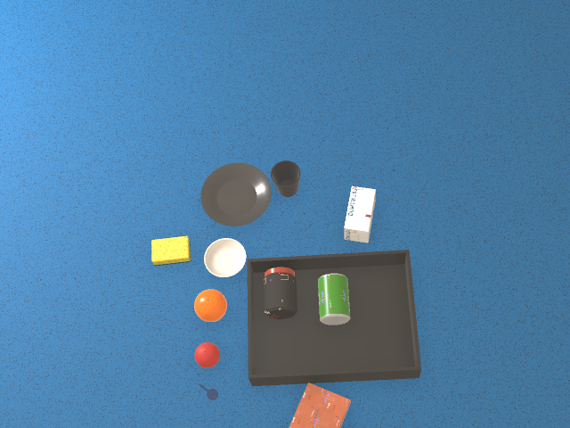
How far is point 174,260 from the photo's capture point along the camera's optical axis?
218.1cm

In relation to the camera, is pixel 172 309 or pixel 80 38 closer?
pixel 172 309

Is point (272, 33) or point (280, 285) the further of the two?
point (272, 33)

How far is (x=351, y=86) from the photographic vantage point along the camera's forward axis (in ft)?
7.849

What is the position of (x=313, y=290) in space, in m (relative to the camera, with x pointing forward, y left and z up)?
(2.135, -0.073, -0.191)

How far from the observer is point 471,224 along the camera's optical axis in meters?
2.182

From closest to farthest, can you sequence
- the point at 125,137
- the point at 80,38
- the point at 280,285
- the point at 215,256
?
the point at 280,285 < the point at 215,256 < the point at 125,137 < the point at 80,38

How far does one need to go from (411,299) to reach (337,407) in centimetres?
30.9

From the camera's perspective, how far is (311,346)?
2.073 m

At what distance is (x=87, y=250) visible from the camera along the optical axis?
223.7 centimetres

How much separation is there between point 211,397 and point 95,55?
3.579ft

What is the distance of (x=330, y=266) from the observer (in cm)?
214.5

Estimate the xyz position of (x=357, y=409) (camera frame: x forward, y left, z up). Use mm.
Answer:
(2000, -171, -460)

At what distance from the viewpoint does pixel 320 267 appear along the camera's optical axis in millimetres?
2153

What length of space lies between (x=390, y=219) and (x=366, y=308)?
251 mm

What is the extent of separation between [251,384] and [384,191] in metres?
0.616

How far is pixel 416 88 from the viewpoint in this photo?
7.785 ft
